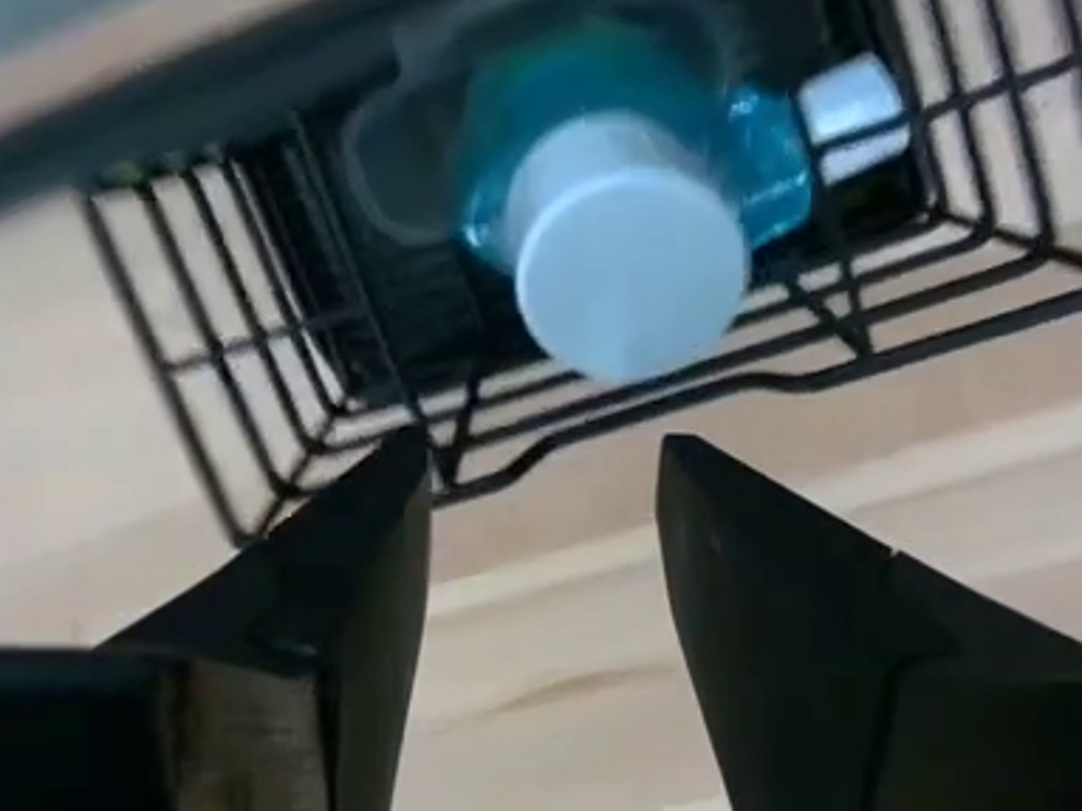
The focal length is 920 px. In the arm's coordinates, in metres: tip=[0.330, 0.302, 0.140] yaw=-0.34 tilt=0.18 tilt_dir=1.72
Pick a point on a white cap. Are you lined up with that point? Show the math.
White cap: at (622, 244)
Spot straight below the gripper: (541, 285)
Error right in the picture ≈ 0.007 m
Error up in the picture ≈ 0.029 m
Picture right, in the arm's axes = (cos(yaw), sin(yaw)) = (cos(-0.34), sin(-0.34)) = (0.943, -0.333)
Picture up, in the arm's axes = (-sin(yaw), cos(yaw)) = (0.333, 0.943)
Move = error right * picture right + error up * picture up = 0.007 * (0.943, -0.333) + 0.029 * (0.333, 0.943) = (0.016, 0.025) m
Goal = tip + move = (0.330, 0.302) + (0.016, 0.025) = (0.346, 0.327) m
Distance to move = sqrt(0.016^2 + 0.025^2) = 0.030 m
Lined up (within 0.02 m)? 0.030 >= 0.02, so no
